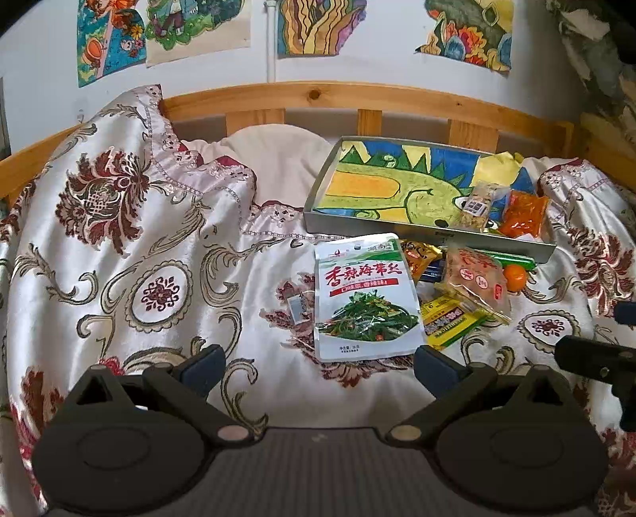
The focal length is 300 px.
Distance of the grey tray at pixel 398,229 from the lens?
34.3 cm

Quick check: how far is the seaweed packet at pixel 364,296 from the grey tray at pixel 398,229?
12.0 cm

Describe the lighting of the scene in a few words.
Bright and fairly even

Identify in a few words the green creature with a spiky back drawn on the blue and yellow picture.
A cartoon dinosaur or crocodile

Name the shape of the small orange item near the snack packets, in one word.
Round

